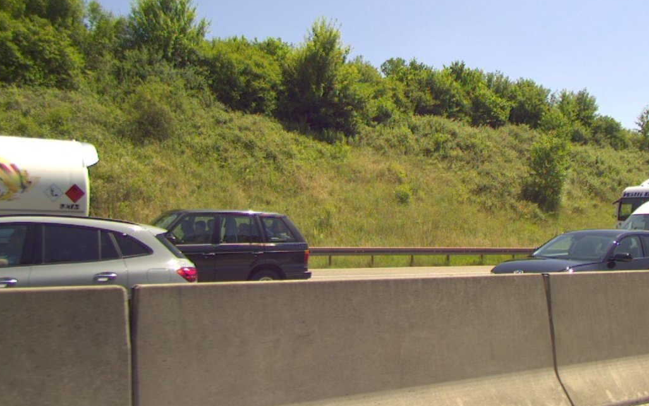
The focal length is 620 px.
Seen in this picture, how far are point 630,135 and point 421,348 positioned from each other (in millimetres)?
63102

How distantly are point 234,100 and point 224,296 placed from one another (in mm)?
35128

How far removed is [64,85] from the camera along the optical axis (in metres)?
33.0

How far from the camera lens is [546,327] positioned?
5.28 metres

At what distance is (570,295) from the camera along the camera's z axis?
5.48 meters

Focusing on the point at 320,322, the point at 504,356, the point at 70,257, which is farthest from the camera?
the point at 70,257

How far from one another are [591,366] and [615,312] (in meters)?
0.58

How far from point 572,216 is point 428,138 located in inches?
409

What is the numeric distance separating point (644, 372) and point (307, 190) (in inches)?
1031

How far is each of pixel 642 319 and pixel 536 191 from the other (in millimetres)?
36985

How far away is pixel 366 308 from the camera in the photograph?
4.38 meters

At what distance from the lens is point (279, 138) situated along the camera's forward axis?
34.6 metres

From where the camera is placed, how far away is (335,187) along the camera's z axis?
107 ft

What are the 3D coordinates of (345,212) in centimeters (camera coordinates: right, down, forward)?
(103, 44, 3063)

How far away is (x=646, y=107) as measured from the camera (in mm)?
60287

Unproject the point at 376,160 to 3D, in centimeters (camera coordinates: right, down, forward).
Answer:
(310, -239, 3709)

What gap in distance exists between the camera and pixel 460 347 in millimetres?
4737

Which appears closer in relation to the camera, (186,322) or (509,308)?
(186,322)

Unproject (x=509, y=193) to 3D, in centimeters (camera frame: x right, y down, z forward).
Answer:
(1157, -57, 3895)

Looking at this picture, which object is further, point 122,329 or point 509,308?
point 509,308

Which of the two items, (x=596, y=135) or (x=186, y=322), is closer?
(x=186, y=322)

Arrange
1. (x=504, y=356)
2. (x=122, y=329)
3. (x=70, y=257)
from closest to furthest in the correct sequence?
1. (x=122, y=329)
2. (x=504, y=356)
3. (x=70, y=257)

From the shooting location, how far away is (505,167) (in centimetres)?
3990
